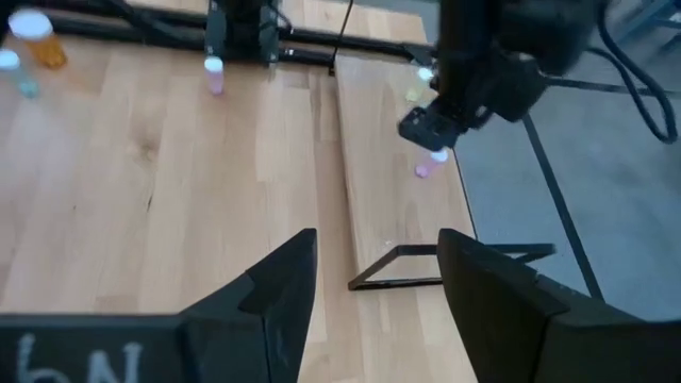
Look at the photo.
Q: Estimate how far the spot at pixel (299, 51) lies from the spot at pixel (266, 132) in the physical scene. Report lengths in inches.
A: 7
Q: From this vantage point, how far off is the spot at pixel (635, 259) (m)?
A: 1.77
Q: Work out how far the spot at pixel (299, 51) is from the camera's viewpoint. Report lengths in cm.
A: 65
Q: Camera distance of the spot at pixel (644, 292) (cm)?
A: 169
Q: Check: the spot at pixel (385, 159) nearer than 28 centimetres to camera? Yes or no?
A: No
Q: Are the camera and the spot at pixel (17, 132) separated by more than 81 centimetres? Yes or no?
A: No
